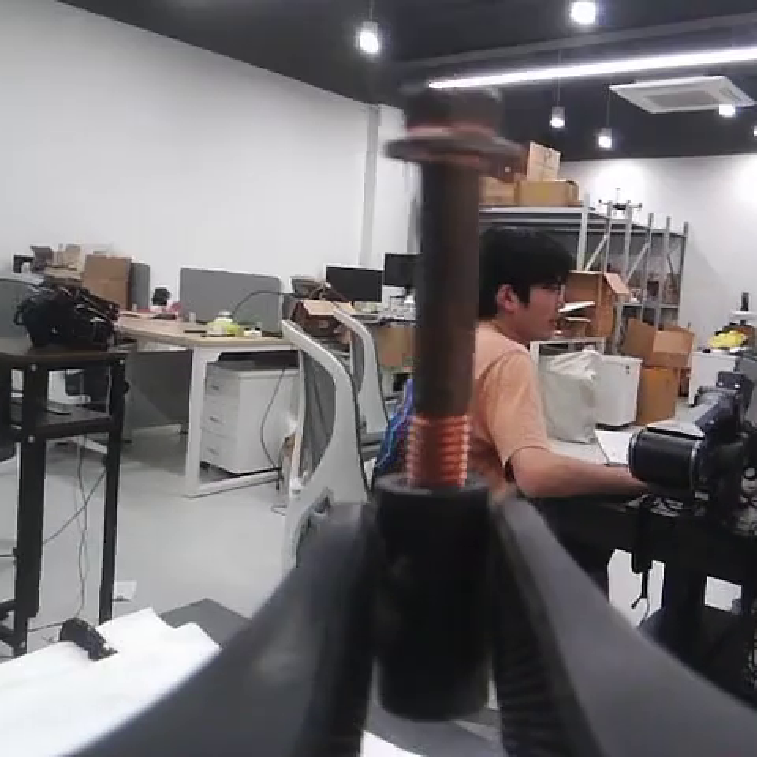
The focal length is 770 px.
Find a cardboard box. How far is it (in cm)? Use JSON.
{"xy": [560, 193], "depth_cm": 648.5}
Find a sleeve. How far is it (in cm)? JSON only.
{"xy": [511, 393], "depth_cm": 149.3}
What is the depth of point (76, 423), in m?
2.129
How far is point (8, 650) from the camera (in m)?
2.123
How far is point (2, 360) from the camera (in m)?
1.997
